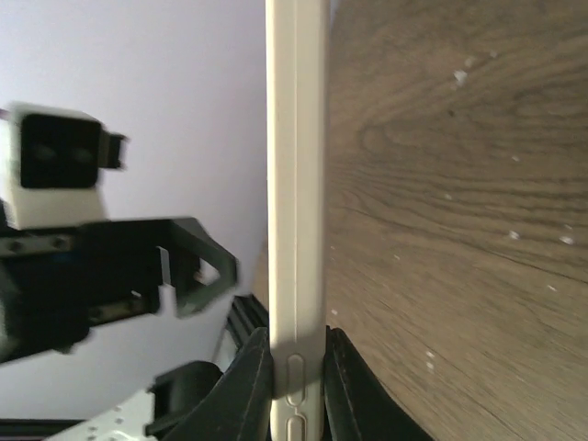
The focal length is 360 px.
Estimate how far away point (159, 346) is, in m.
0.687
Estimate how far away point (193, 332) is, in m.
0.709
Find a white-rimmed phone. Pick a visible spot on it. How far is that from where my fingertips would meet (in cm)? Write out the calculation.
Where the fingertips would meet: pixel (298, 349), depth ≈ 9.5 cm
White-rimmed phone: pixel (297, 23), depth ≈ 6.4 cm
Ahead = object depth - fingertip depth = 6.4 - 9.5 = -3.1 cm
Right of the fingertips ≈ -0.1 cm
Down from the fingertips ≈ -7.0 cm
Distance = √(ahead² + right² + down²) = √((-3.1)² + (-0.1)² + (-7.0)²) = 7.7 cm
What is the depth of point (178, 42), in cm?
60.4
